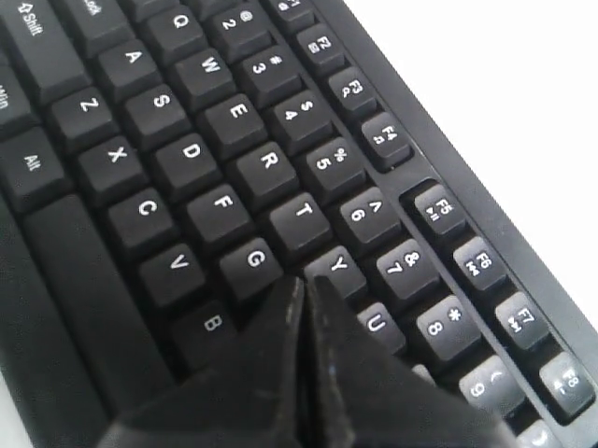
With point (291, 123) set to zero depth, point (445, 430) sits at -9.1 centimeters.
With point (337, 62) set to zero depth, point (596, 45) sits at 4.9 centimeters.
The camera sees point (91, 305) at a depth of 12.2 centimeters.
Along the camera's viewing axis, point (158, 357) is 11.9 centimeters out.
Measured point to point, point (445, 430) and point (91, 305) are 10.0 centimeters apart.
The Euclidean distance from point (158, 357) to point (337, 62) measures 10.4 centimeters.
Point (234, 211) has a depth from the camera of 13.2 centimeters.
